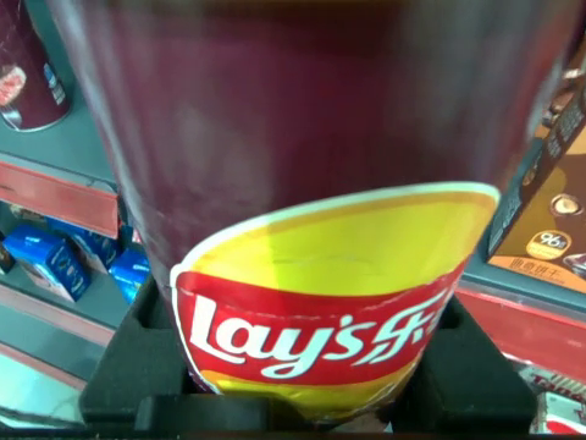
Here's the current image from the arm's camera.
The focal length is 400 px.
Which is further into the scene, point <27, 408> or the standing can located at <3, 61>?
Point <27, 408>
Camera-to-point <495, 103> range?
4.4 centimetres
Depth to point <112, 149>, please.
5.1 centimetres
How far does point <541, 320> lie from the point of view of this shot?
25.4 centimetres
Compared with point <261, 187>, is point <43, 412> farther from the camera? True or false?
True
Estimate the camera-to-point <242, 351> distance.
6.3 centimetres
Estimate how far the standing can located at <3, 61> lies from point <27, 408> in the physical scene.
107.8 centimetres
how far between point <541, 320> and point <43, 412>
121.9 centimetres
